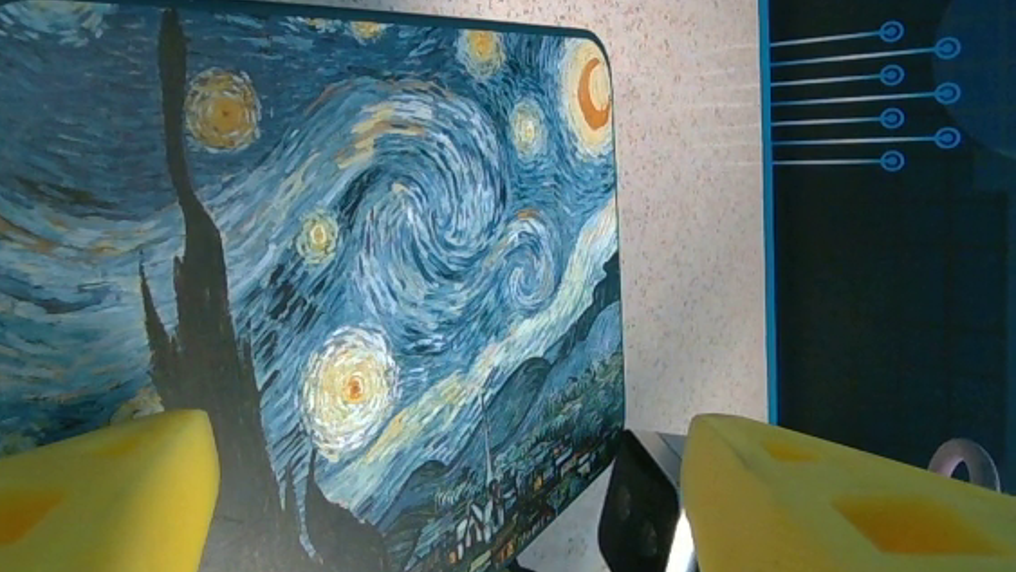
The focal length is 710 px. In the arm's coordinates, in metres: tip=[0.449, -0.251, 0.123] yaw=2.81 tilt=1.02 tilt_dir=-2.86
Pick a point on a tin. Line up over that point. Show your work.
Tin: at (331, 192)
Going straight down, the gripper lands at: (286, 406)
Error right in the image ≈ 0.008 m
Error up in the image ≈ 0.035 m
Image right, in the arm's axes = (cos(yaw), sin(yaw)) = (cos(2.81), sin(2.81)) = (-0.946, 0.326)
Image up, in the arm's axes = (-sin(yaw), cos(yaw)) = (-0.326, -0.946)
Move = error right × image right + error up × image up = 0.008 × (-0.946, 0.326) + 0.035 × (-0.326, -0.946) = (-0.019, -0.031) m
New position = tip + move = (0.449, -0.251) + (-0.019, -0.031) = (0.430, -0.282) m
Distance to move = √((-0.019)² + (-0.031)²) = 0.036 m
Lined up before the move (within 0.02 m)? 0.036 ≥ 0.02, so no
